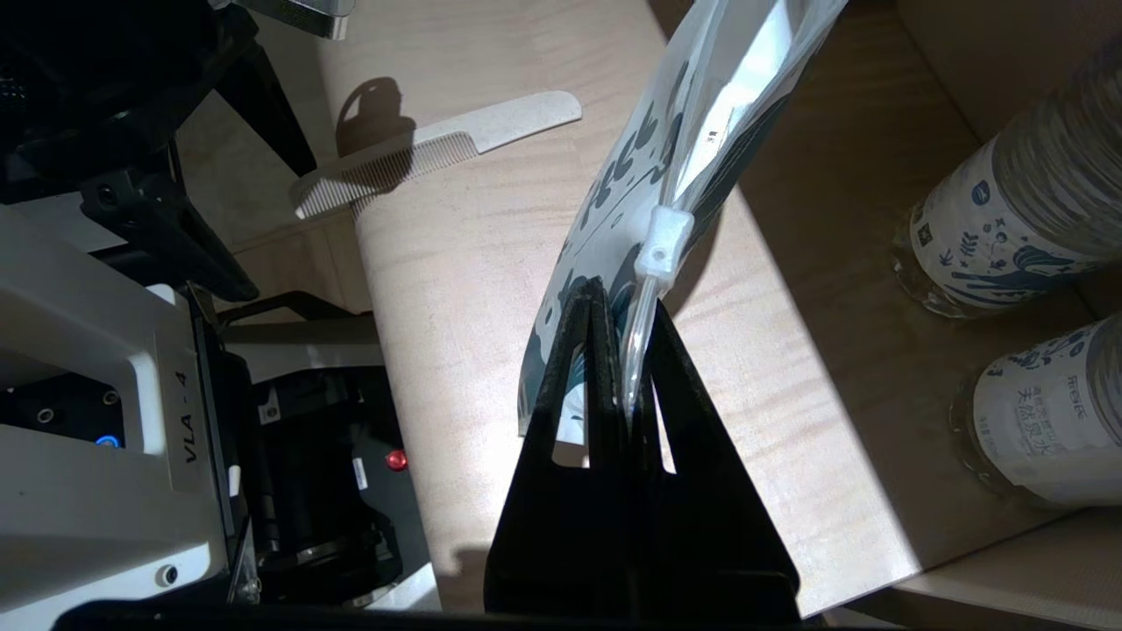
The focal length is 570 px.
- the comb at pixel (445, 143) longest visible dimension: 7 in.
